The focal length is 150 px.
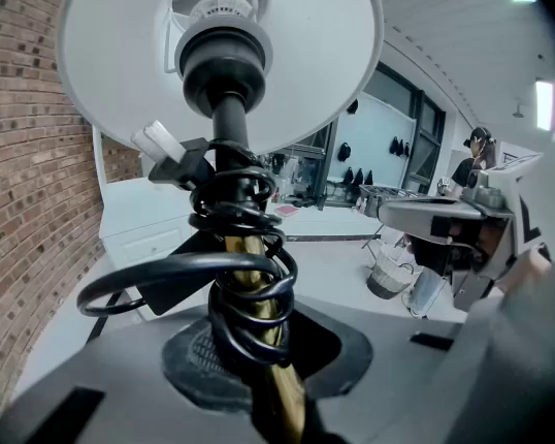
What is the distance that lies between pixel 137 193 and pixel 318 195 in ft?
6.341

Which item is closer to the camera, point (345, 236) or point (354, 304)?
point (354, 304)

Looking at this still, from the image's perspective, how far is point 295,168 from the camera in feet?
6.536

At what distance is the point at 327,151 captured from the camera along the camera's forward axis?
1.776 meters

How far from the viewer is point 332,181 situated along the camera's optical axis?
2034 mm

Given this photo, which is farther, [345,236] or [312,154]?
[345,236]

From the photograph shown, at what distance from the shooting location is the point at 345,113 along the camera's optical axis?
166.8 cm

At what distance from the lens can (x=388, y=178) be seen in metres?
2.288

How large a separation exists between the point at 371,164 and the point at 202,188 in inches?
103.88

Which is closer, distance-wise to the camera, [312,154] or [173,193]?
[173,193]

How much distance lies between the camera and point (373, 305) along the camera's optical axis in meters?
1.234

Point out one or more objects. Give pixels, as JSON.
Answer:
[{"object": "coiled cord", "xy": [235, 205]}]

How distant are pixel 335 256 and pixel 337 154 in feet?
4.277

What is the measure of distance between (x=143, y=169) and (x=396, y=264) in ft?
8.144

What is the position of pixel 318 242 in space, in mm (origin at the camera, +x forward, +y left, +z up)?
(2011, -531, -262)

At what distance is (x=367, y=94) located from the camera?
1.594 m

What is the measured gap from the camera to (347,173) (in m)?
2.058

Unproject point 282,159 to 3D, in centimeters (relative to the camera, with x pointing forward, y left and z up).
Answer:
(185.7, -6.8, 77.8)
